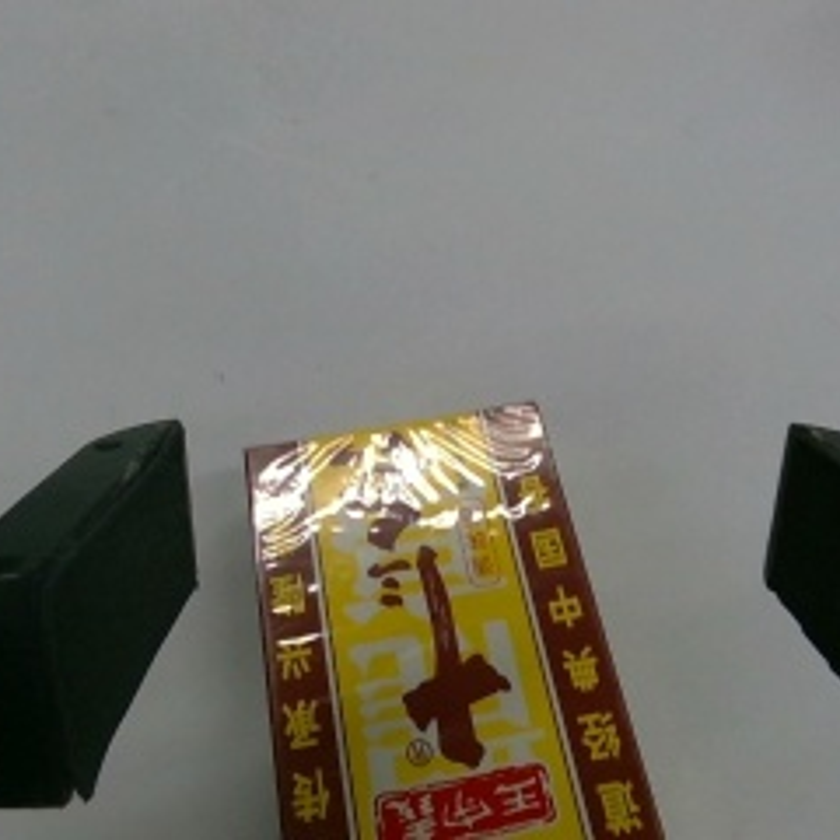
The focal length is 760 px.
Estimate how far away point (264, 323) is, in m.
0.192
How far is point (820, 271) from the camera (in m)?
0.198
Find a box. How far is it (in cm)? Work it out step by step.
Location: (453, 733)
Opposite edges: (268, 653), (598, 620)
Size in the image = √((598 − 268)² + (653 − 620)²) = 332 px
Physical size ≈ 5.9 cm
Distance = focal length × physical size / size in the image = 760 × 5.9 / 332 = 13.5 cm
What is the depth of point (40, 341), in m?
0.191
